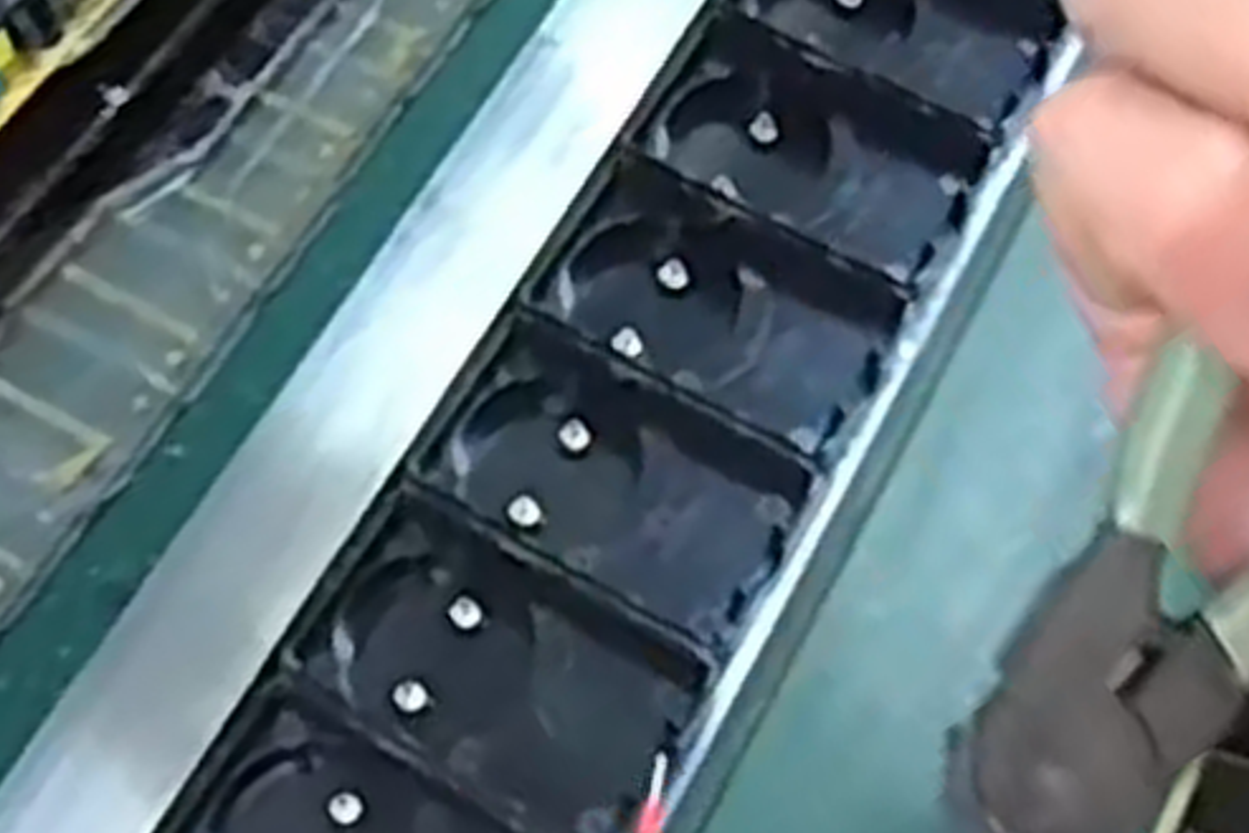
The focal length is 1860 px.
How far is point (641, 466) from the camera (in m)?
0.354
